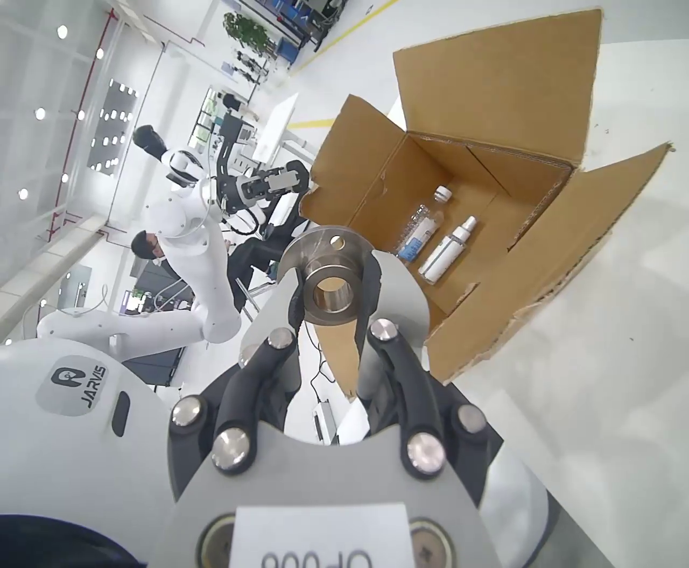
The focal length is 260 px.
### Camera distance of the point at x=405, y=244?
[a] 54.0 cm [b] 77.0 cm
a

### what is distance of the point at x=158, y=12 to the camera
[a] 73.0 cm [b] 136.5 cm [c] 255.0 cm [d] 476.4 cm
d

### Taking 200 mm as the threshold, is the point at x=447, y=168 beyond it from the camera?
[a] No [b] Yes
b

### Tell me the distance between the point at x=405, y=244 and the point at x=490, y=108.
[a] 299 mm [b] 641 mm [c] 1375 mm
a

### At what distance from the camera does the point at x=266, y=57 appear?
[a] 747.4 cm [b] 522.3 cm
b

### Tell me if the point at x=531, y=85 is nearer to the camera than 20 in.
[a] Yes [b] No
a

